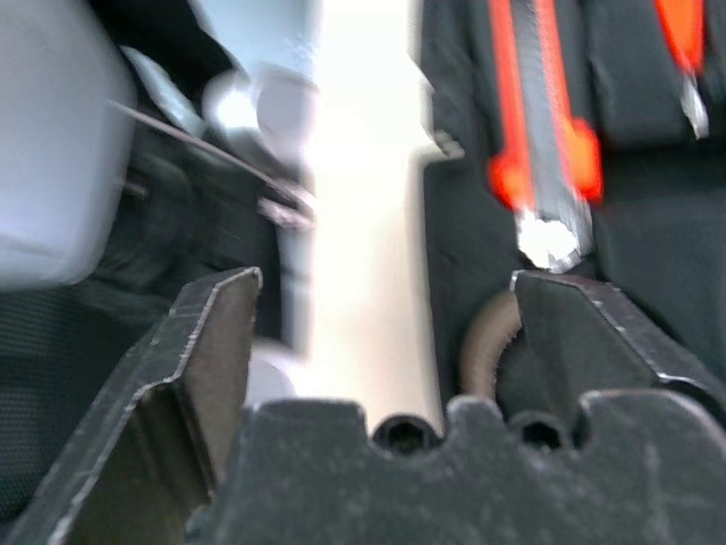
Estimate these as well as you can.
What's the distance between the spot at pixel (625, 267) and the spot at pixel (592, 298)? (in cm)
~6.6 cm

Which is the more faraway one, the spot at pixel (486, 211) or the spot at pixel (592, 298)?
the spot at pixel (486, 211)

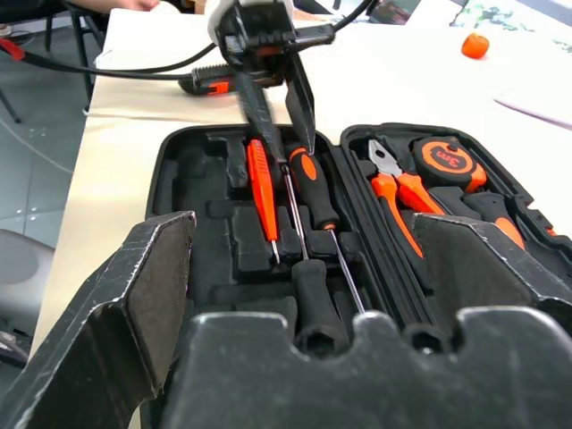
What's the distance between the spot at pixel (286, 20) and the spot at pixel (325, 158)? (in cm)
~10.7 cm

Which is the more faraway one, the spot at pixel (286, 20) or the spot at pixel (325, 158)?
the spot at pixel (325, 158)

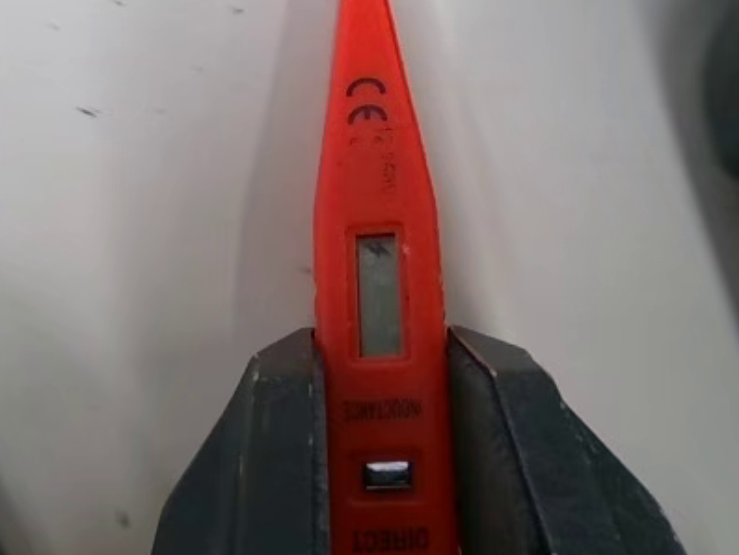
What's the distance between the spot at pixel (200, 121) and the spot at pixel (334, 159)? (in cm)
~2.6 cm

